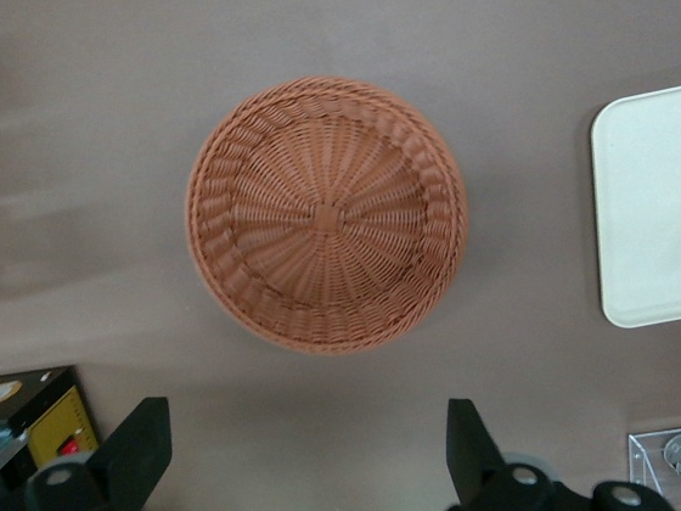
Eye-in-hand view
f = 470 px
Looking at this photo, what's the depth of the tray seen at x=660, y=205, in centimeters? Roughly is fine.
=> Close to 52 centimeters.
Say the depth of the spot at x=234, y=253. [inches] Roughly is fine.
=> The spot at x=234, y=253 sits about 21 inches away.
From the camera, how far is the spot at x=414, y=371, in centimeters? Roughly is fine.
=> Maybe 59 centimeters.
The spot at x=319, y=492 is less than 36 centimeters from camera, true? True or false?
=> False
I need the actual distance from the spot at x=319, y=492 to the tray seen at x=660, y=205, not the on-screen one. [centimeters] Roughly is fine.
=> 56 centimeters
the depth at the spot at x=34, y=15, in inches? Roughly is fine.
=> About 20 inches.
